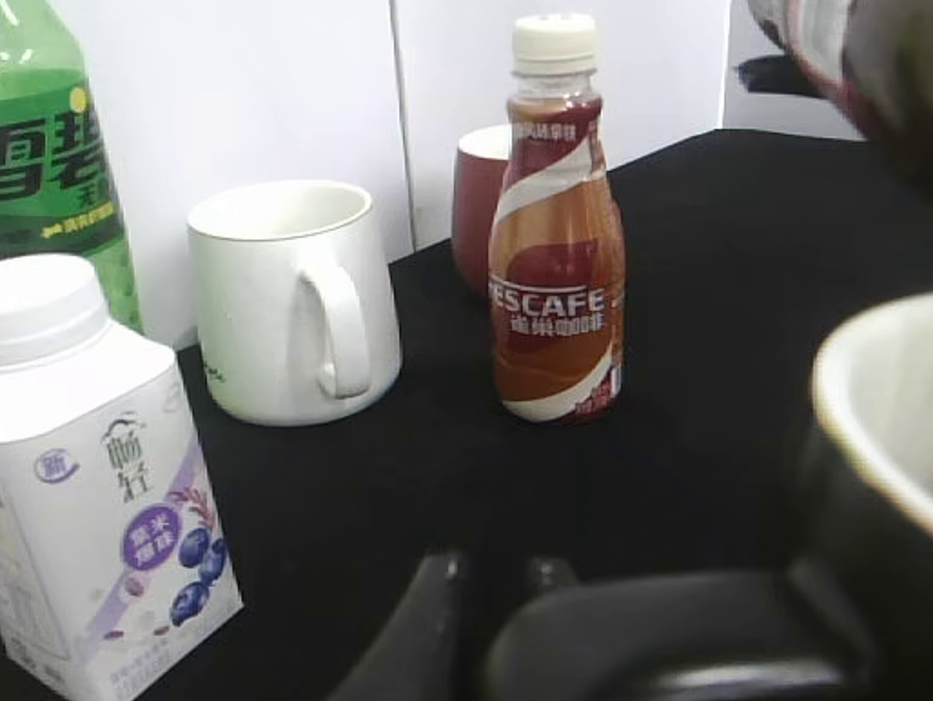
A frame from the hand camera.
Which horizontal direction does the brown coffee bottle take toward the white mug at (284,295) in this image, right or left?
Left
Would the white mug at (284,295) be narrow enough to fit between fingers spread 4.3 cm apart? Yes or no?
No
Answer up or down. In the frame, which way is the brown coffee bottle from the white milk carton at (66,478)?
Up
To put the reddish mug at (478,193) where the white milk carton at (66,478) is, should it go right or left in the photo?
Left
